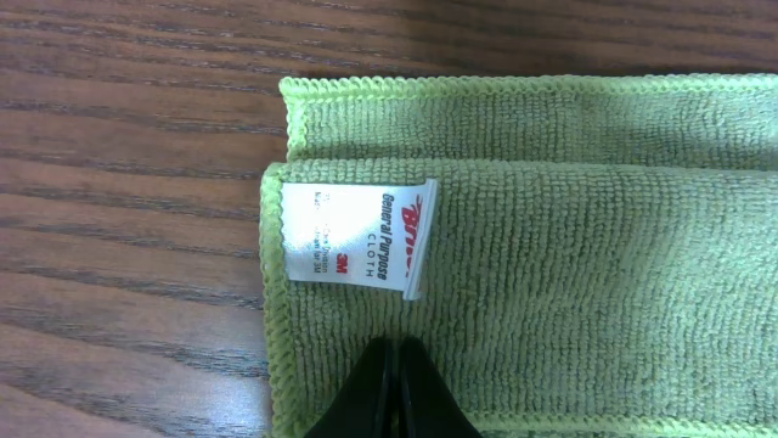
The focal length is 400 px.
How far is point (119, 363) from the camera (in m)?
0.099
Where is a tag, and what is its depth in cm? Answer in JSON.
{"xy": [359, 237], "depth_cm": 8.5}
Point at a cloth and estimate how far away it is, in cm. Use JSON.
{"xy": [584, 280], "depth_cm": 8.7}
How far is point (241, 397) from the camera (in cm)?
9.9
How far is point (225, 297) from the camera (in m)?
0.100
